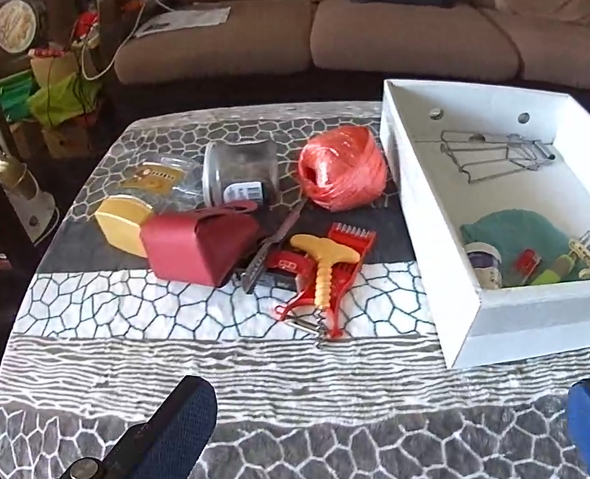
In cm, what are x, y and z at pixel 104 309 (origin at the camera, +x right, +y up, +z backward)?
(-21.7, -7.4, -43.4)

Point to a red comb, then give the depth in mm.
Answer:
(349,237), 474 mm

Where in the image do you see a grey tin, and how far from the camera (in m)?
(240,172), 0.477 m

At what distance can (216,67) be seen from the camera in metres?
1.11

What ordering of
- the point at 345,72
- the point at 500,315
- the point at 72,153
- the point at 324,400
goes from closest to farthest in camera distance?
the point at 500,315, the point at 324,400, the point at 345,72, the point at 72,153

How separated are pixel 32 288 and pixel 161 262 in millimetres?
210

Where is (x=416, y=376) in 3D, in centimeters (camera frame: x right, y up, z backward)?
(10.5, -12.3, -34.9)

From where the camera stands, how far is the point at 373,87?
1139 mm

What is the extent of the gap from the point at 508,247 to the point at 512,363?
0.14 m

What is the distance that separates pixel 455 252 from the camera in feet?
1.01

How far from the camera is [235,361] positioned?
378 mm

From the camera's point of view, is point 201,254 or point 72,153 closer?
point 201,254

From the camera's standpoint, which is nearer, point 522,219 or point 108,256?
point 522,219

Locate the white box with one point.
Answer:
(569, 309)

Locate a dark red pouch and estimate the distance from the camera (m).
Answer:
[196, 246], 0.368 m

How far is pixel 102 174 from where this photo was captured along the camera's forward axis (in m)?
0.62

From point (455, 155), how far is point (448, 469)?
44.9 cm

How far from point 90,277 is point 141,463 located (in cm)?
45.0

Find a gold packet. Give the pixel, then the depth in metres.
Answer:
[121,224], 0.453 metres

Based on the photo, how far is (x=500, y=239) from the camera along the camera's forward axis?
1.381 ft

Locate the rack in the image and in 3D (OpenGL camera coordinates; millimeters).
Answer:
(494, 156), at (297, 131, -576)

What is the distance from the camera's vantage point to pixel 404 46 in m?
1.07

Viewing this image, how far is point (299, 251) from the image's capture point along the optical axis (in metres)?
0.43
